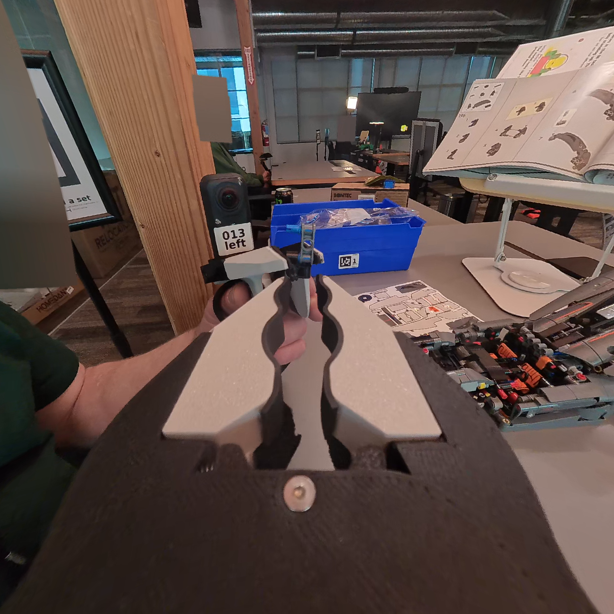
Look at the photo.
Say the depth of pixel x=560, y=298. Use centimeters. 32.7 centimeters
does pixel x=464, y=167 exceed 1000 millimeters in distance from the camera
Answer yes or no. No
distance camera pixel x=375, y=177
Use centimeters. 100.5 centimeters
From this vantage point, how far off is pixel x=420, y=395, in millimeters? 73 millimeters
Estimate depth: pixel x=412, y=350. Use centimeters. 8.7 centimeters
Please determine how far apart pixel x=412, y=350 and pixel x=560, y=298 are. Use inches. 14.1 inches
